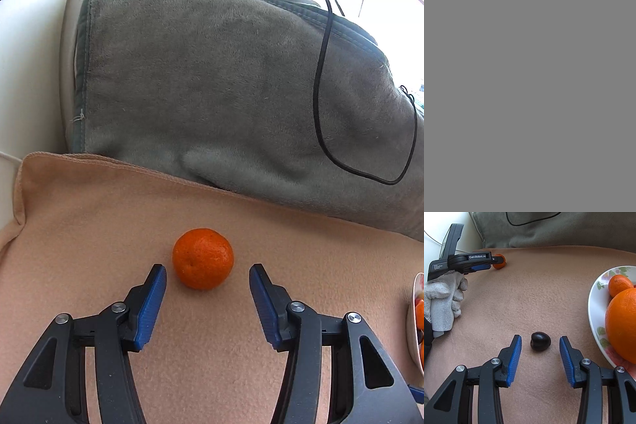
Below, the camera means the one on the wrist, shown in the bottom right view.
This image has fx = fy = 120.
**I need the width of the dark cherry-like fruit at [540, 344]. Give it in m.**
0.023 metres.

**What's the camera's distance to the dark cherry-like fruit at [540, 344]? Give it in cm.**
12.8 centimetres.

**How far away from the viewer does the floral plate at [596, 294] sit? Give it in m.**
0.136 metres.

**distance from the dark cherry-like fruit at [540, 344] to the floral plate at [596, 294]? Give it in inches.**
3.5 inches.

